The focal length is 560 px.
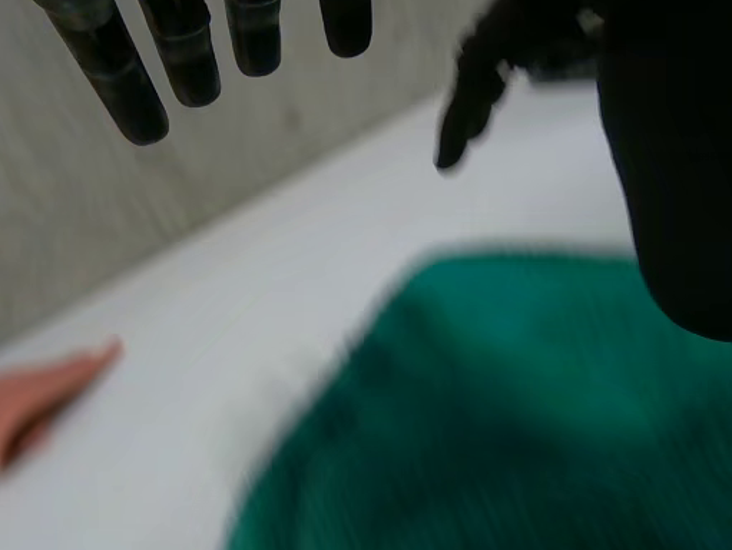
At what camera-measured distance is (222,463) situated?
28.6 cm

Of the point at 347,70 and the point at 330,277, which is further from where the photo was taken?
the point at 347,70

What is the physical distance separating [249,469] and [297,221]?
34.5 cm

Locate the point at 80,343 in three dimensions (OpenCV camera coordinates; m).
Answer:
(-0.271, 0.065, 0.531)

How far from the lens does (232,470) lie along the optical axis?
0.278m

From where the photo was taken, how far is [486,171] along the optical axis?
0.482 metres

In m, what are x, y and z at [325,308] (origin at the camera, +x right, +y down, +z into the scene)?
(-0.027, 0.023, 0.384)

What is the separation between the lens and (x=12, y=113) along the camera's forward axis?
0.599 meters

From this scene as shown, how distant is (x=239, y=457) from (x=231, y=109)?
1.747 feet

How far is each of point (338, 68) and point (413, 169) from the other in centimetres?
27.6

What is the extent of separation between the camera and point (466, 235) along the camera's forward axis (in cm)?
39.3

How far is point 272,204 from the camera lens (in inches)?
26.97

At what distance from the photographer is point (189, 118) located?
68.7 centimetres

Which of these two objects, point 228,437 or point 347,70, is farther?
point 347,70

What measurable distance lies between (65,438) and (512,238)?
1.062 ft

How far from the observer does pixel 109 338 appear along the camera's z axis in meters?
0.507

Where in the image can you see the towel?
[550, 453]

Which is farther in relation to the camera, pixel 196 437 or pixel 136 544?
pixel 196 437
